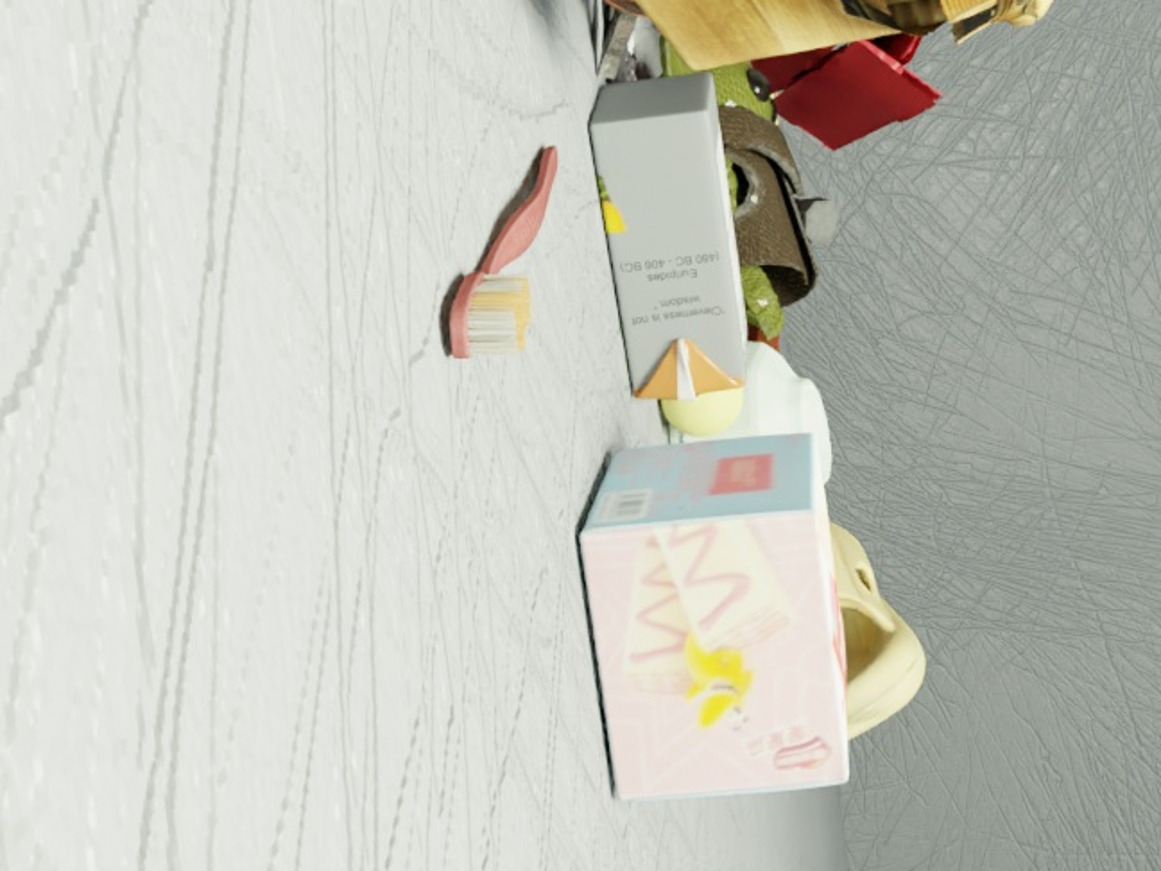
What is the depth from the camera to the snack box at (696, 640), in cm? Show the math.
Edge pixels: (713, 440), (713, 796)
Actual size across the line of sight ≈ 12.2 cm
Size in pixels = 796 - 440 = 356 px
Focal length ≈ 1640 px
Depth = focal length * actual size / size in pixels = 1640 * 12.2 / 356 = 56.2 cm
